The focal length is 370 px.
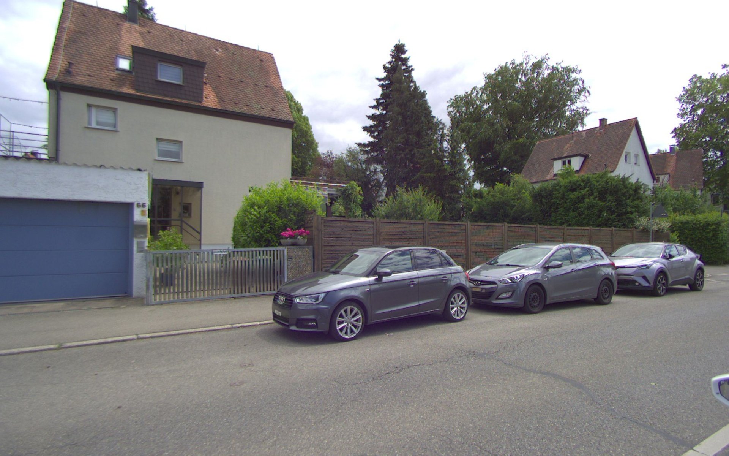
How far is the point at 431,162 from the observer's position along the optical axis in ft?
106

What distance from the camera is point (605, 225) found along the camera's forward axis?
57.9ft

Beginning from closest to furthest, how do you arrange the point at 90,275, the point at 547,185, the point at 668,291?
the point at 90,275 < the point at 668,291 < the point at 547,185

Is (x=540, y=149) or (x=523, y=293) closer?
(x=523, y=293)

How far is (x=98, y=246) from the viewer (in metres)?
8.77

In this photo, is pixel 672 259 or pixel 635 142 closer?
pixel 672 259

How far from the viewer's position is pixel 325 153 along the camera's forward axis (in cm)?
4158

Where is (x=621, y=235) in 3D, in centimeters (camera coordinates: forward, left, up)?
(1841, -1251, -20)

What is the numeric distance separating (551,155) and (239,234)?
3338cm

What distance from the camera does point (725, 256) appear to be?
81.1 feet

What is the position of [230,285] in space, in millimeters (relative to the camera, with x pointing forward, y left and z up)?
(9051, 3310, -1280)

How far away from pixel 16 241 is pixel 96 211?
153 cm

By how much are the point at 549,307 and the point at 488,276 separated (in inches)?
60.6

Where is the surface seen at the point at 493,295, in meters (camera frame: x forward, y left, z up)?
(7.95, -2.68, -1.32)

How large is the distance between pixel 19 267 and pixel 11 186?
1.66 m

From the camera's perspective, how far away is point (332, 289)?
564cm

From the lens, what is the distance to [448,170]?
3157cm

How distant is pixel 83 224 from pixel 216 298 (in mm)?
3430

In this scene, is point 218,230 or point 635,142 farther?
point 635,142

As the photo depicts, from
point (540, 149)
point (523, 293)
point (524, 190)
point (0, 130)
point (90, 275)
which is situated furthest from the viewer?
point (540, 149)

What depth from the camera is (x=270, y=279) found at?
9577 millimetres

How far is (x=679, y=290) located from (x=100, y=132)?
67.3ft

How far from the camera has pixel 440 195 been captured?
3205 cm
